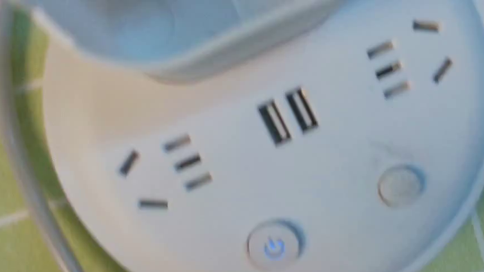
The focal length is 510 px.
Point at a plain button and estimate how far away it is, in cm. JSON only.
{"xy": [401, 185], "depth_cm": 16.3}
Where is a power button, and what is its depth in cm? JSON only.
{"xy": [274, 246], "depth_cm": 16.3}
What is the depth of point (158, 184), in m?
0.154
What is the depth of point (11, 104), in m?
0.163
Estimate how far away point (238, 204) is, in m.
0.159
